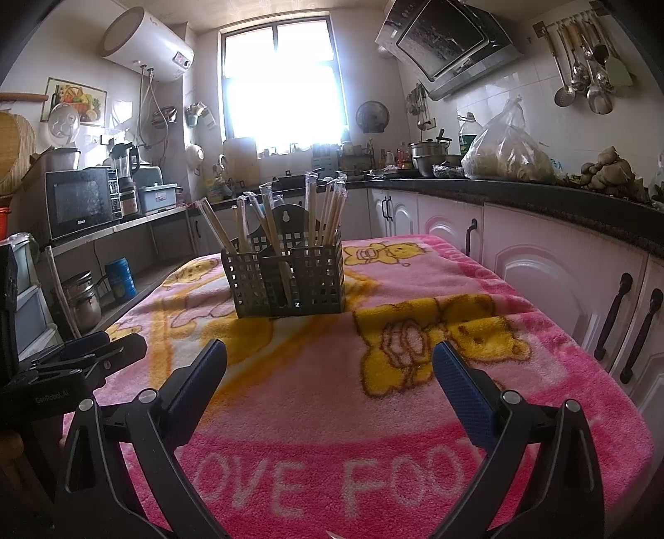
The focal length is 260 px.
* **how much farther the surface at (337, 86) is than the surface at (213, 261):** 114.1 cm
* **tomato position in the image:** Tomato not found
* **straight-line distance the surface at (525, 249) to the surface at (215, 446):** 52.2 cm
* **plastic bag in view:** Y
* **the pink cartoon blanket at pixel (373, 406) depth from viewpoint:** 20.3 cm
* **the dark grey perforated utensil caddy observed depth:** 35.5 cm
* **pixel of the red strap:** Red strap not visible
